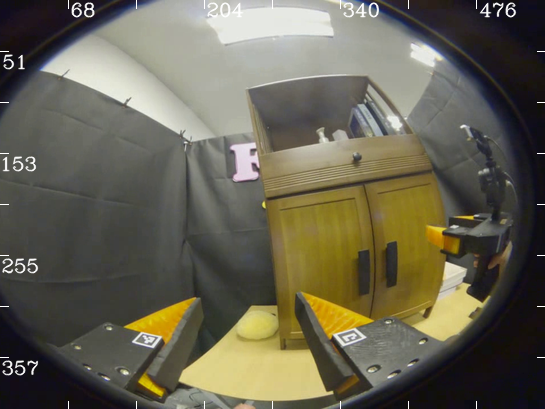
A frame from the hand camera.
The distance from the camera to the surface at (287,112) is 87.6 cm.
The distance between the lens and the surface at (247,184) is 120.4 cm.
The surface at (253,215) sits 115.7 cm from the camera.
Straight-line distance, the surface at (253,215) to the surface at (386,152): 88.6 cm.
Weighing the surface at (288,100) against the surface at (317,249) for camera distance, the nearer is the surface at (317,249).
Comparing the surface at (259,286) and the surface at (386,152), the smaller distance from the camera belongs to the surface at (386,152).
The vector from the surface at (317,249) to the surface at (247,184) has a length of 85.3 cm.
